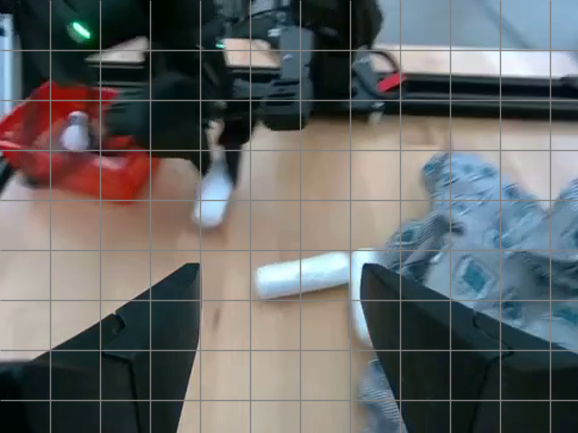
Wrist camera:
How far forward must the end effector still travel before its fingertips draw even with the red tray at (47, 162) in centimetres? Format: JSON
{"value_cm": 26.0}
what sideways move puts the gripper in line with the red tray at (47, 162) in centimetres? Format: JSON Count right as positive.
{"right_cm": -20.0}
